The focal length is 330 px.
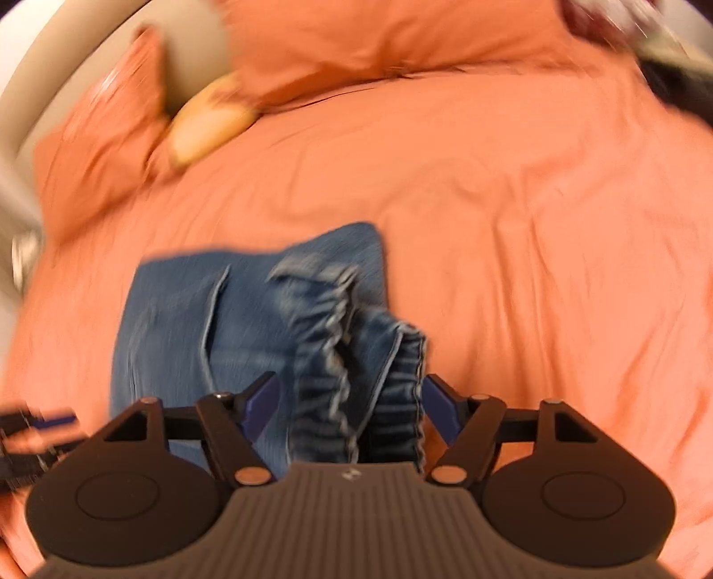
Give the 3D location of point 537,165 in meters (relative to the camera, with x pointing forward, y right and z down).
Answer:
(0.293, 0.190, -0.142)

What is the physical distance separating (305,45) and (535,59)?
1.243ft

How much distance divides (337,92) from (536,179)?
0.384 metres

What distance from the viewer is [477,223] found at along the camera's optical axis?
28.5 cm

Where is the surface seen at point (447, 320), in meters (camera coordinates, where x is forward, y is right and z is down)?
(0.253, 0.070, 0.017)

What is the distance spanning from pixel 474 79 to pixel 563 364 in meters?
0.434

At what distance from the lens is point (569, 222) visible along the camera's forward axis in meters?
0.252

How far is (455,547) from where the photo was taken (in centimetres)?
3.7

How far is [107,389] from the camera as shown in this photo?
361mm

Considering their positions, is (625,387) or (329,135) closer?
(625,387)

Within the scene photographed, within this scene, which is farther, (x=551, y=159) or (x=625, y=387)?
(x=551, y=159)

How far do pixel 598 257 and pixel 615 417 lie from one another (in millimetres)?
134

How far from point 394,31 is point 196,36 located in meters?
0.479

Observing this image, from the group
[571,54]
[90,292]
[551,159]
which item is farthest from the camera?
[90,292]

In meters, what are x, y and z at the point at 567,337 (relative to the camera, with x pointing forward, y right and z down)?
(0.211, 0.156, 0.029)

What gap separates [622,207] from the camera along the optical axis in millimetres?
238

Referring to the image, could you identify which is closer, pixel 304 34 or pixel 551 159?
pixel 551 159

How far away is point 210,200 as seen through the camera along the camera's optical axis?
1.523 ft

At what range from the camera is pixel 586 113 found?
11.97 inches

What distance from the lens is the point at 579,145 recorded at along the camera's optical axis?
0.939ft

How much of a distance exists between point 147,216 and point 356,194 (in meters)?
0.447

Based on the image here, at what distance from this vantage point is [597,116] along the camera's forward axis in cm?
29.6

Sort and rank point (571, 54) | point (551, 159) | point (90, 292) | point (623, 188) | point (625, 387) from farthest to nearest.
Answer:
point (90, 292) → point (571, 54) → point (551, 159) → point (623, 188) → point (625, 387)
